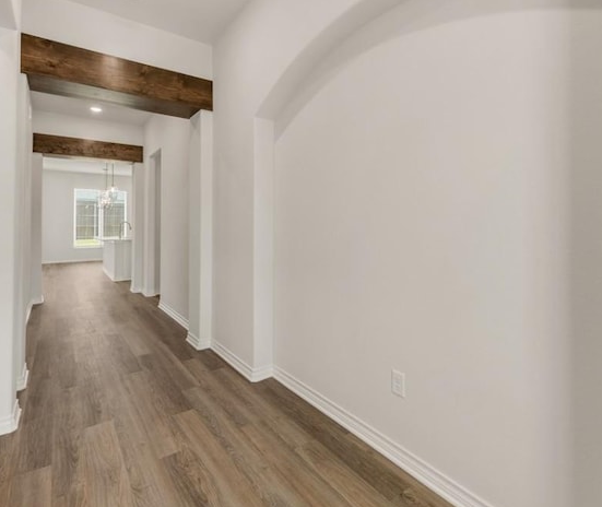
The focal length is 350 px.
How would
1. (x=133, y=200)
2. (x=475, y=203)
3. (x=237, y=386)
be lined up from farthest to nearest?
(x=133, y=200) > (x=237, y=386) > (x=475, y=203)

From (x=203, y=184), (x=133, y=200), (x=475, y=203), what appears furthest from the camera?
(x=133, y=200)

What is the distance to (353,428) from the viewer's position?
7.08 feet

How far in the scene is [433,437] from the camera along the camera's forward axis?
173 centimetres

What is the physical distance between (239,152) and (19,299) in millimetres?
1970

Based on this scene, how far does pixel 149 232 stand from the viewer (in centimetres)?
592

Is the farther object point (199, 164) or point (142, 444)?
point (199, 164)

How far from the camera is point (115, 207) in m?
11.2

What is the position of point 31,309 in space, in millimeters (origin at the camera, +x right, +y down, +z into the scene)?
(-3791, 790, 4823)

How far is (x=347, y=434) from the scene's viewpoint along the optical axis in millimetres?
2137

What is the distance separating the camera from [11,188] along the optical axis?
2.13 m

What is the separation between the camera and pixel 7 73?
2.08 meters

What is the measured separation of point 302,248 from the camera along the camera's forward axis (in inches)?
102

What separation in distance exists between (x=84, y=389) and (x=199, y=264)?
1435 mm

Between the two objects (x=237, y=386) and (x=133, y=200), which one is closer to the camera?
(x=237, y=386)

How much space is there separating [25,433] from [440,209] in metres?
2.71

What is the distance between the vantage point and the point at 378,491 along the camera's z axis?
1678 mm

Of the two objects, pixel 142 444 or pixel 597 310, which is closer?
pixel 597 310

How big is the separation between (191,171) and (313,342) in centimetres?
234

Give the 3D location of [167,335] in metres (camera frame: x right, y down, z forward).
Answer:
(-1.52, 0.94, 3.95)

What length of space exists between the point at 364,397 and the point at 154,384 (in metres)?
1.69

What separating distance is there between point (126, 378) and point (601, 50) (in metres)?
3.41

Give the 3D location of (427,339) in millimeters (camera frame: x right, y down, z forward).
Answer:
(633, 429, 1752)
